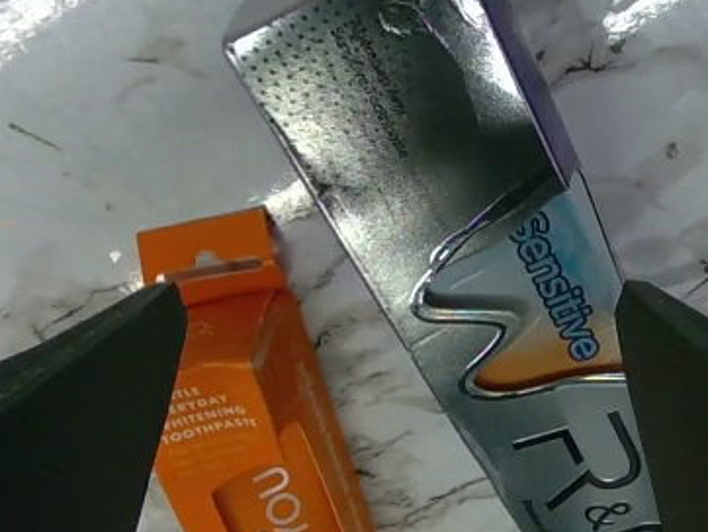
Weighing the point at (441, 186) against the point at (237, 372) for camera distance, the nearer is the point at (441, 186).
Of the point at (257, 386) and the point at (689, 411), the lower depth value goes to the point at (689, 411).
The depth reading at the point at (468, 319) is 16.3 centimeters.
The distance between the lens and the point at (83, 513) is 11.4 centimeters.
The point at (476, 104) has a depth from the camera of 13.8 centimeters.
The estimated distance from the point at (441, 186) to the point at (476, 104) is 1.8 centimeters.
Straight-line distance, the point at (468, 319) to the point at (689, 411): 6.2 centimeters.
